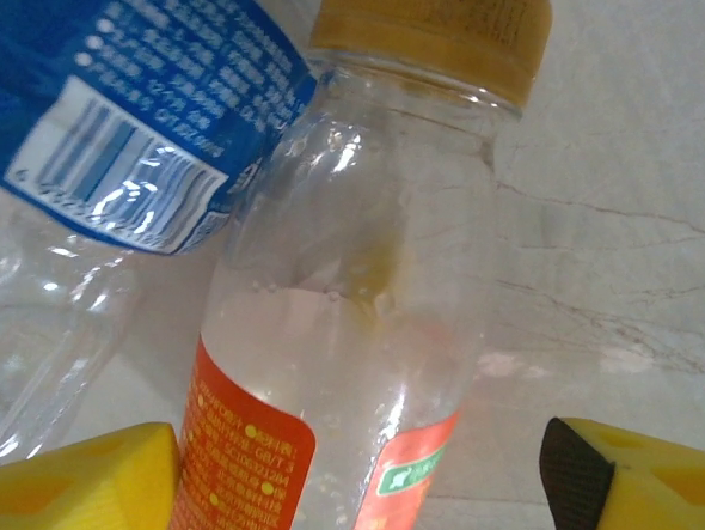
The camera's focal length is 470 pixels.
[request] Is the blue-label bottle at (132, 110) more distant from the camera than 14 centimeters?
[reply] no
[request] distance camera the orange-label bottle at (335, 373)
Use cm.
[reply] 8.2
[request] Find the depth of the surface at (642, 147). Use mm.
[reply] 104
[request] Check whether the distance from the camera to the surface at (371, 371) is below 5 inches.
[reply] yes
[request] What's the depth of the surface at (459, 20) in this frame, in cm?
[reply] 7.1
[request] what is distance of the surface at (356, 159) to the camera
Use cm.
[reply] 8.4
